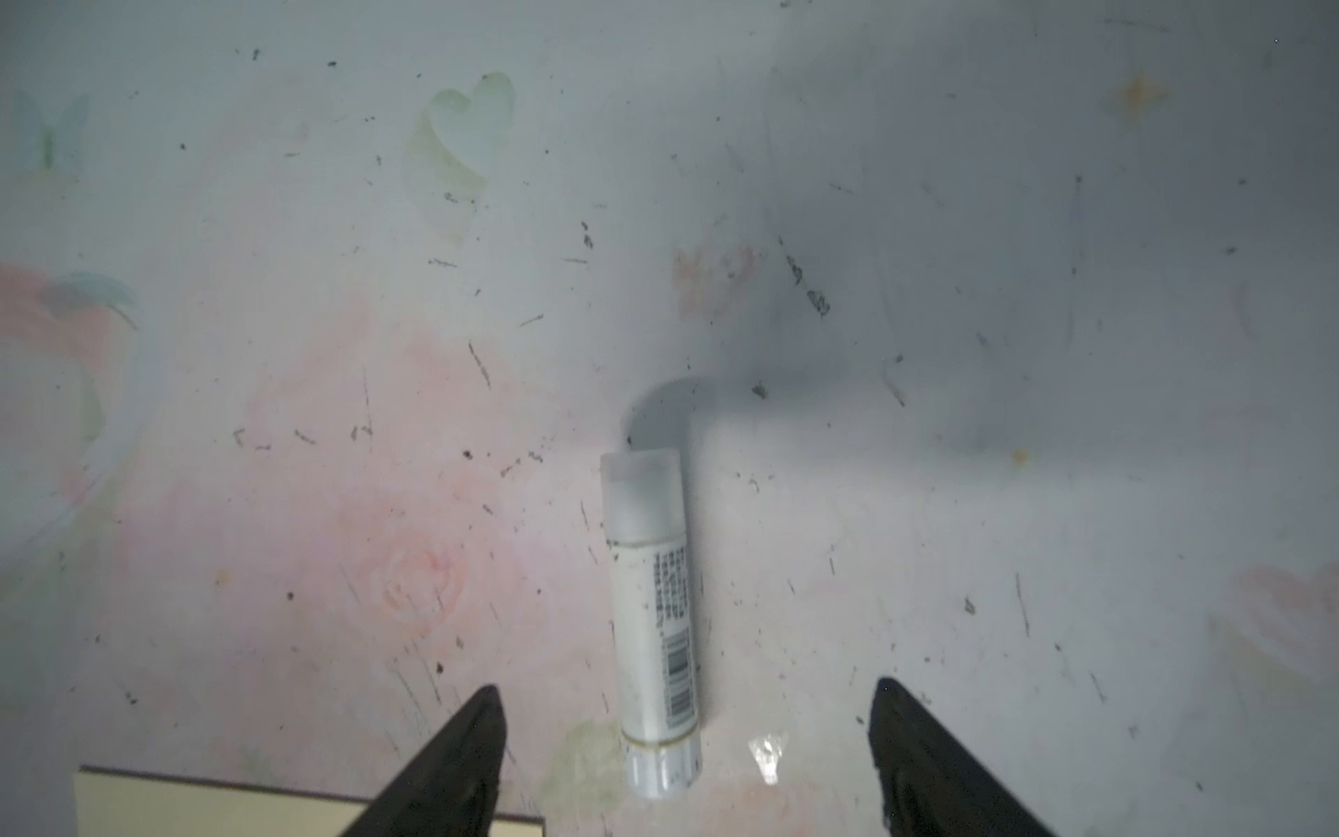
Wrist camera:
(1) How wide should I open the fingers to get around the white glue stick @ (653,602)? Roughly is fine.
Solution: about 24 mm
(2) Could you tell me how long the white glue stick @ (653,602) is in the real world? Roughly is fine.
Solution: about 97 mm
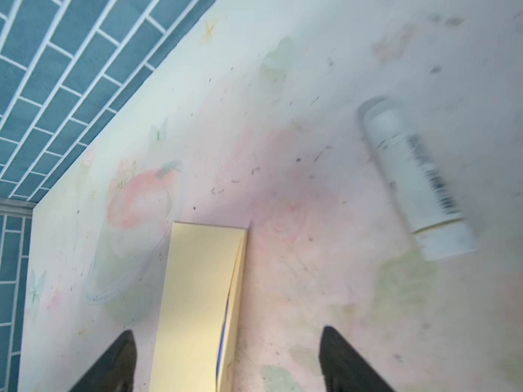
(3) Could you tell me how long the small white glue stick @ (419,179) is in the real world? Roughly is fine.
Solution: about 118 mm
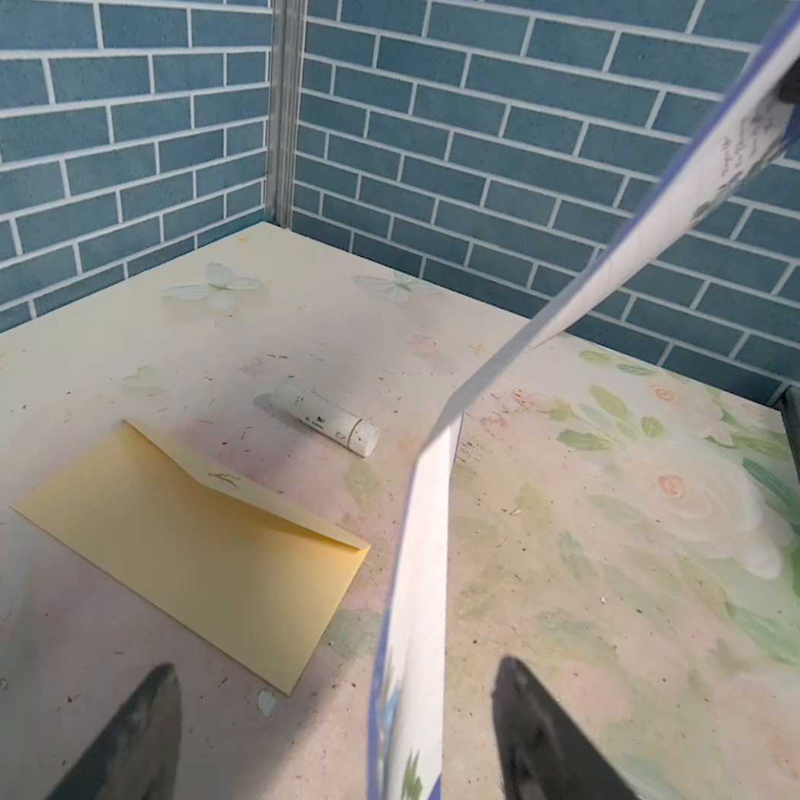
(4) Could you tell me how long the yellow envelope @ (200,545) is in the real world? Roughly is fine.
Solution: about 221 mm
